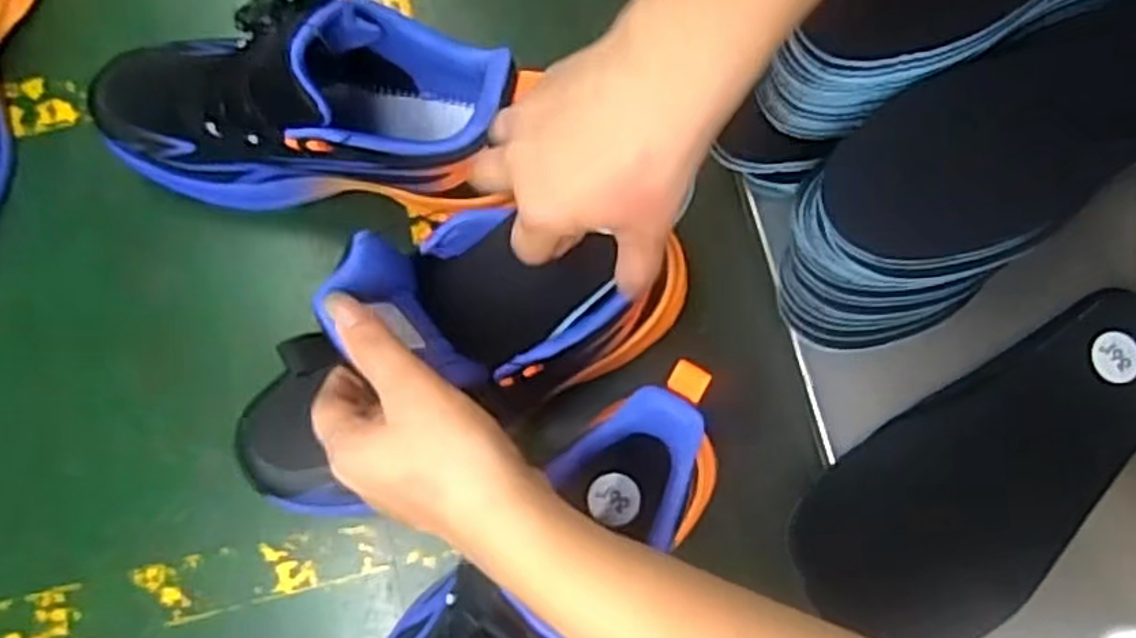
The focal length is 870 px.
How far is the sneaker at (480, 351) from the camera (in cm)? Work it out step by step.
Edge pixels: (250, 484), (682, 243)
Actual size across the line of sight ≈ 23.6 cm
Apparent size = sqrt((682 - 250)^2 + (484 - 243)^2) = 495 px
Depth = focal length * actual size / apparent size = 870 * 23.6 / 495 = 41.5 cm
